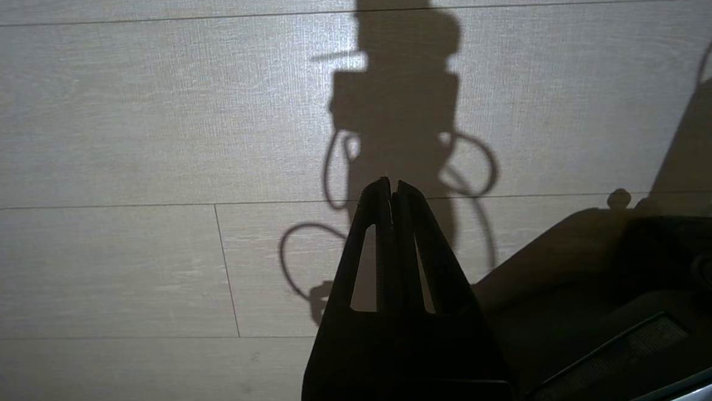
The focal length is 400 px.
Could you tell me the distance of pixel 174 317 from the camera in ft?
1.745

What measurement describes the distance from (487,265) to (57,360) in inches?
24.48

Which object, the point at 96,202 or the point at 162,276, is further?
the point at 162,276

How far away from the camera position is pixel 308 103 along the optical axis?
425mm

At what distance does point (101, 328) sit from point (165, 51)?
38.9 cm

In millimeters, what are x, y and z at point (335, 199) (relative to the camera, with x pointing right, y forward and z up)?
(-25, 465, 1)

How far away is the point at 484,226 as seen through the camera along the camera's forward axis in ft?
1.558

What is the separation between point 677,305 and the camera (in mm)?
288

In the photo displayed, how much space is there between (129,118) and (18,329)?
1.212 ft

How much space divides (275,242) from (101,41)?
0.918ft

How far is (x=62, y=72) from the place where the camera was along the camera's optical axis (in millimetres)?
419

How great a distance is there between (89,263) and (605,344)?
0.573m

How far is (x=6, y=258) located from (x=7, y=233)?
37mm

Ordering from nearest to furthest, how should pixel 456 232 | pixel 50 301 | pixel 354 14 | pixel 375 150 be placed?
pixel 354 14 < pixel 375 150 < pixel 456 232 < pixel 50 301

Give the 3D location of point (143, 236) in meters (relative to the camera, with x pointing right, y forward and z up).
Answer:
(-0.263, 0.488, -0.045)

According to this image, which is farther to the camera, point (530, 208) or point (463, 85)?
point (530, 208)

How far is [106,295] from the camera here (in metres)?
0.522

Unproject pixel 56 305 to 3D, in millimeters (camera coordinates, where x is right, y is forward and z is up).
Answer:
(-407, 530, -143)

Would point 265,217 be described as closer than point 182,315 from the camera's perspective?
Yes

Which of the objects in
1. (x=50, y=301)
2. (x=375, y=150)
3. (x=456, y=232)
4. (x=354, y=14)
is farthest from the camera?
(x=50, y=301)

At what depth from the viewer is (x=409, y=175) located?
1.485 ft

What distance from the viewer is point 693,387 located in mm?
240

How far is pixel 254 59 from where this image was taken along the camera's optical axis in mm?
410
